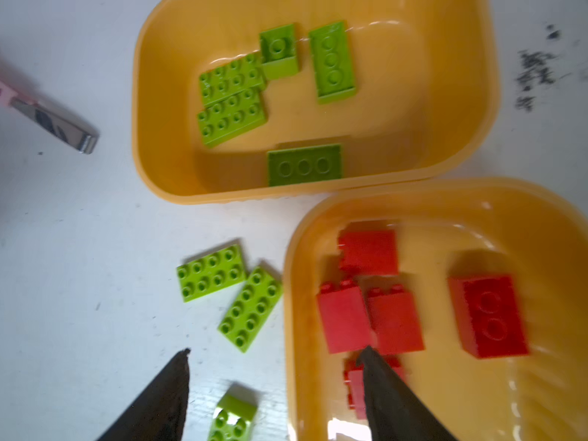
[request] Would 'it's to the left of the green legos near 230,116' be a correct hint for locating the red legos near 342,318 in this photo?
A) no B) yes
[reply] A
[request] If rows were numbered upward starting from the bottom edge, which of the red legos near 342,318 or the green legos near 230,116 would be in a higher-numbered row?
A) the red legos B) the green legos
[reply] B
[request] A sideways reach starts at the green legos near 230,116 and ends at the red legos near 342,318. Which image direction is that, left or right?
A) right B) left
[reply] A
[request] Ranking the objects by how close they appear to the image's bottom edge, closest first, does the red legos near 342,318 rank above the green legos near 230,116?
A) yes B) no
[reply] A
